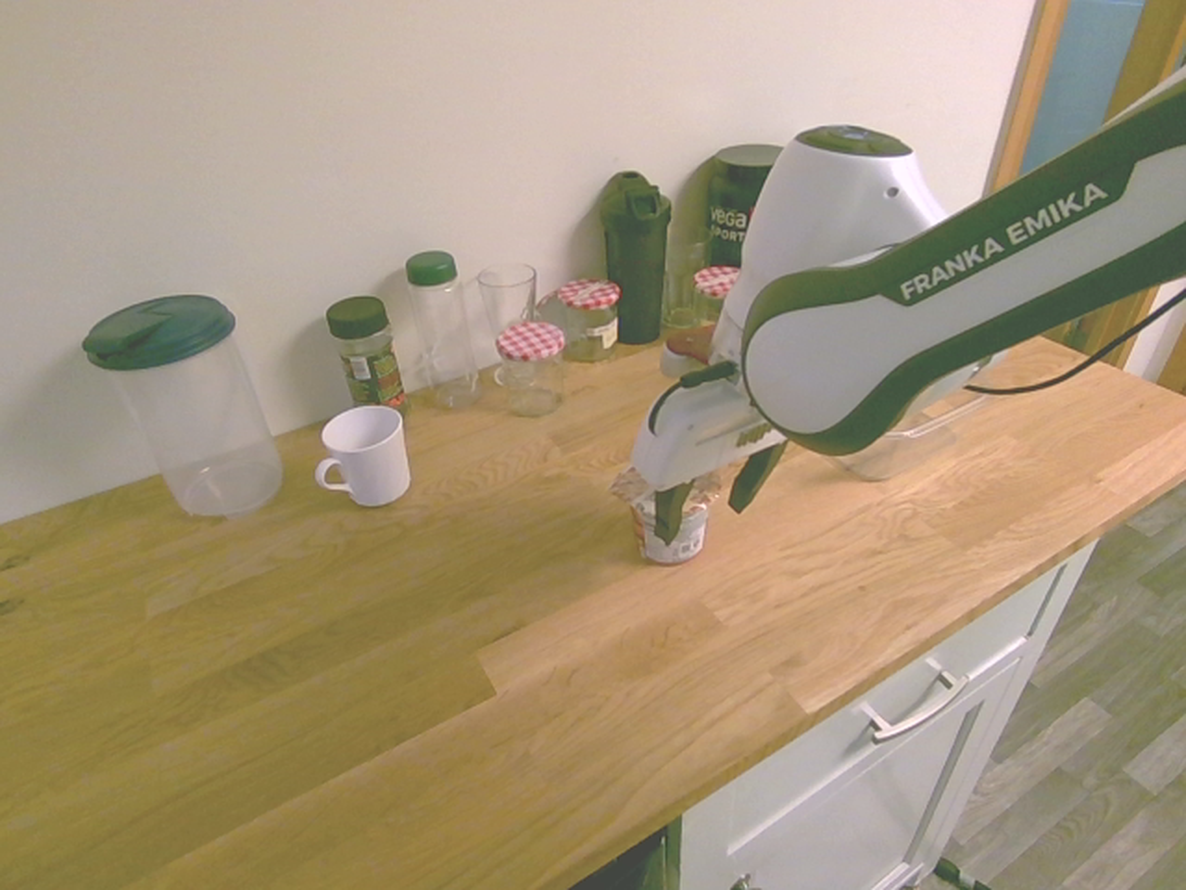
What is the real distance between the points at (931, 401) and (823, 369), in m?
0.077
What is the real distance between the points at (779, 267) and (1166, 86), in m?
0.215
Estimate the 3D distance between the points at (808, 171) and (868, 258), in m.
0.067
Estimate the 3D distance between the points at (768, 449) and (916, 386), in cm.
29.1
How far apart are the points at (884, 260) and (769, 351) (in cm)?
7.0
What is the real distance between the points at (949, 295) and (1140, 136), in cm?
8.3
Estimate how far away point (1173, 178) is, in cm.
25.7
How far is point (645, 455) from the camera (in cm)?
53.7
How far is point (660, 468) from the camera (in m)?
0.529
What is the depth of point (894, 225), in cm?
42.2
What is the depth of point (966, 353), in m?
0.321
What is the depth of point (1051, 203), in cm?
28.2
